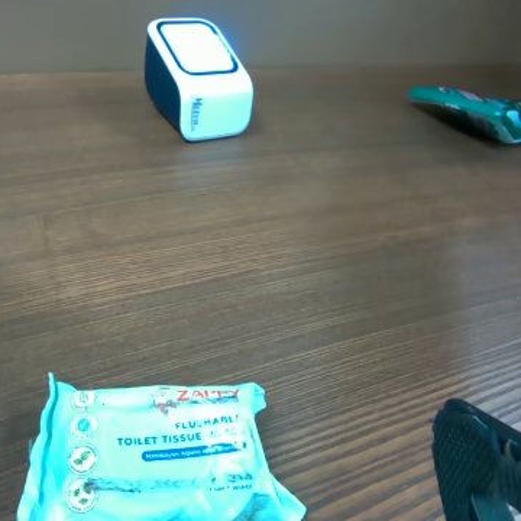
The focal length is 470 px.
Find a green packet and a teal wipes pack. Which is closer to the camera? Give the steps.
Green packet: pixel (513, 120), depth ~ 62.2 cm
Teal wipes pack: pixel (145, 455), depth ~ 21.8 cm
Compare the depths: 21.8 < 62.2
Closer: teal wipes pack
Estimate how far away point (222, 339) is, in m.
0.311
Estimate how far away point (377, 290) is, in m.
0.369
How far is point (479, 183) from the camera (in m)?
0.524
